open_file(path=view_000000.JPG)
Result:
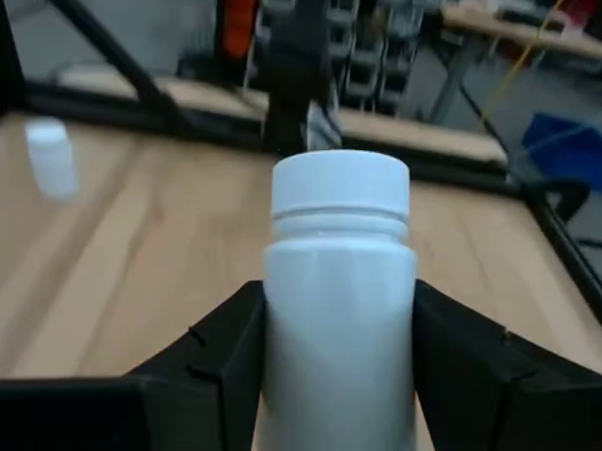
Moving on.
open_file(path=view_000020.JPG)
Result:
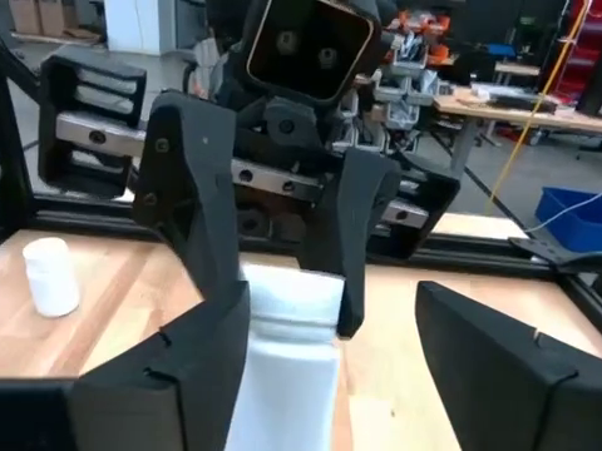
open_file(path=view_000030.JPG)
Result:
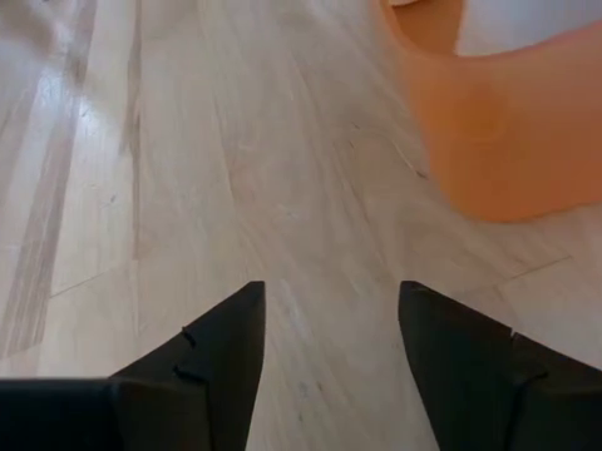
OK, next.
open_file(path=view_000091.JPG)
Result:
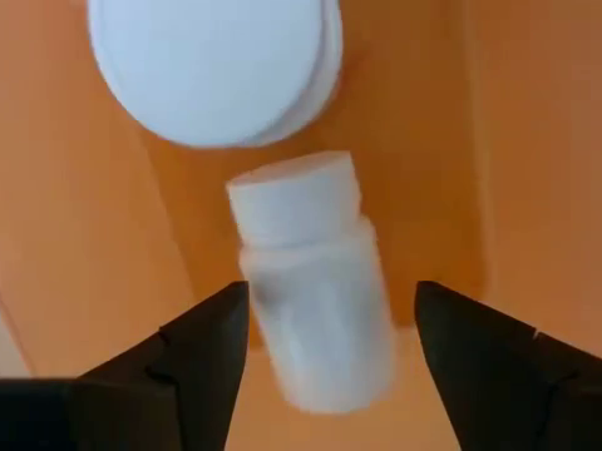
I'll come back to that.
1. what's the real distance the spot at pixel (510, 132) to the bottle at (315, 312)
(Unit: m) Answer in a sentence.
The direct distance between the spot at pixel (510, 132) and the bottle at (315, 312) works out to 0.08 metres.
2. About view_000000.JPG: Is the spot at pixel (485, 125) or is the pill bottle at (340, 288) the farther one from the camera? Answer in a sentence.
Of the spot at pixel (485, 125) and the pill bottle at (340, 288), the more distant from the viewpoint is the spot at pixel (485, 125).
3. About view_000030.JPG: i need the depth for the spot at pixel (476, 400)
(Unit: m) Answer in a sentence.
In camera coordinates, the spot at pixel (476, 400) has a depth of 0.07 metres.
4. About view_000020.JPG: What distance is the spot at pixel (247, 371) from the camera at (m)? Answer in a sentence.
Along the camera's viewing axis, the spot at pixel (247, 371) is 0.11 metres out.
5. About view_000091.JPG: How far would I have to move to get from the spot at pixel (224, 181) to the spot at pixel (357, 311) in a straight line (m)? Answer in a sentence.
The spot at pixel (224, 181) and the spot at pixel (357, 311) sit about 0.06 metres from each other.
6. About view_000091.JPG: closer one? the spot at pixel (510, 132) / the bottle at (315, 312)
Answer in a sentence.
Between the spot at pixel (510, 132) and the bottle at (315, 312), the lens is nearest to the bottle at (315, 312).
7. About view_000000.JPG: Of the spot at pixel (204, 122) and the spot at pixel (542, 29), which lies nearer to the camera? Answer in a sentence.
Weighing the spot at pixel (204, 122) against the spot at pixel (542, 29) for camera distance, the nearer is the spot at pixel (204, 122).
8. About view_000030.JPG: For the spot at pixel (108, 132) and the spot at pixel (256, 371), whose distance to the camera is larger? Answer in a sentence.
Seen from the camera, of the spot at pixel (108, 132) and the spot at pixel (256, 371) the further one is the spot at pixel (108, 132).
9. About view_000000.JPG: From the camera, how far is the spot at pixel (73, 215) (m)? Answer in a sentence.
The spot at pixel (73, 215) is at a depth of 0.40 metres.
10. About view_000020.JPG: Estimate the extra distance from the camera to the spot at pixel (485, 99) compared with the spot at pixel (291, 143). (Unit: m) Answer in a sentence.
Measured from the camera, the spot at pixel (485, 99) sits behind the spot at pixel (291, 143) by 1.92 metres.
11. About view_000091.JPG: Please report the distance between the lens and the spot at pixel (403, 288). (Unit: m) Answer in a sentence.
The spot at pixel (403, 288) sits 0.14 metres from the camera.
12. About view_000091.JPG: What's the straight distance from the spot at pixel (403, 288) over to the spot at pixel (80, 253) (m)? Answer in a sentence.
Measured point to point, the spot at pixel (403, 288) and the spot at pixel (80, 253) are 0.12 metres apart.
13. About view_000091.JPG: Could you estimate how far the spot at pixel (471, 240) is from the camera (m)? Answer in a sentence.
The distance between the lens and the spot at pixel (471, 240) is 0.14 metres.
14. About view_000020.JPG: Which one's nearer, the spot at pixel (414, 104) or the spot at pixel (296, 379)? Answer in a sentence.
When the spot at pixel (414, 104) and the spot at pixel (296, 379) are compared by distance to the camera, the closer is the spot at pixel (296, 379).
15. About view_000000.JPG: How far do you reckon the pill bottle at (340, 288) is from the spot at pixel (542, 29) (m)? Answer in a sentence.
The spot at pixel (542, 29) lies at a distance from the pill bottle at (340, 288) of about 2.32 metres.
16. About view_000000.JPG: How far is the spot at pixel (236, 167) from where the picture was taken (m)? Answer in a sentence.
Seen from the camera, the spot at pixel (236, 167) lies at a depth of 0.52 metres.
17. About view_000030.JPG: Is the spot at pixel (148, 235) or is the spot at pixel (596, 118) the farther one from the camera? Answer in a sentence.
Depth comparison of the spot at pixel (148, 235) and the spot at pixel (596, 118): the farther is the spot at pixel (148, 235).
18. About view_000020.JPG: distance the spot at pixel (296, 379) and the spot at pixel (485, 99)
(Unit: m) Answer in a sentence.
A straight line from the spot at pixel (296, 379) to the spot at pixel (485, 99) would be 2.31 metres long.
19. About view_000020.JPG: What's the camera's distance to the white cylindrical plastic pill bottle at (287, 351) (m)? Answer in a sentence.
Seen from the camera, the white cylindrical plastic pill bottle at (287, 351) lies at a depth of 0.11 metres.
